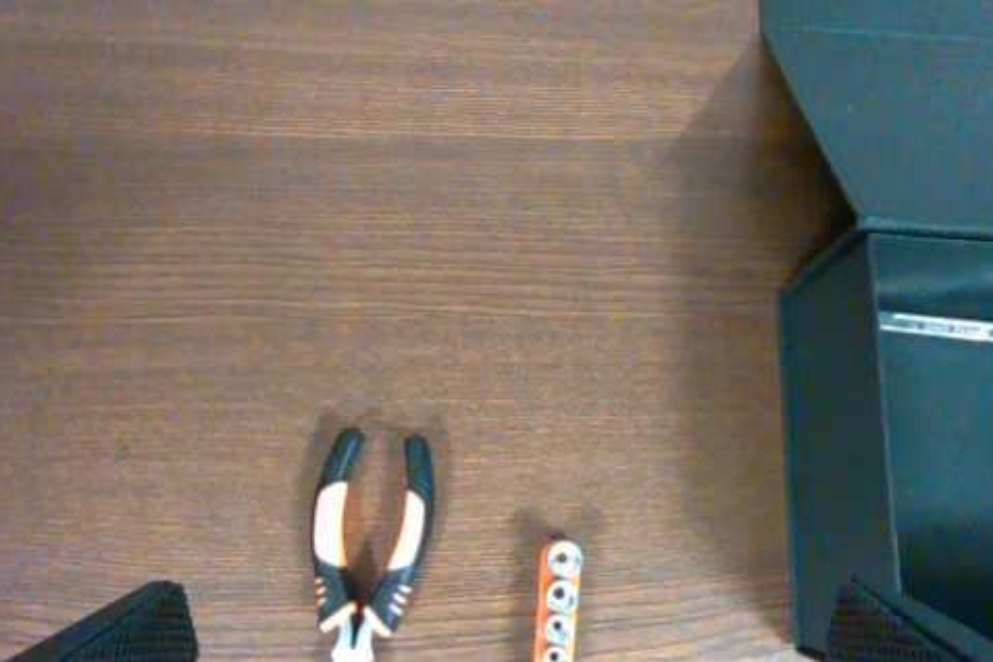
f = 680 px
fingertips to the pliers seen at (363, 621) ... Left by 6.8 cm, down by 16.0 cm, forward by 15.2 cm
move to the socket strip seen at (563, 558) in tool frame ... Right by 2.2 cm, down by 13.9 cm, forward by 17.0 cm
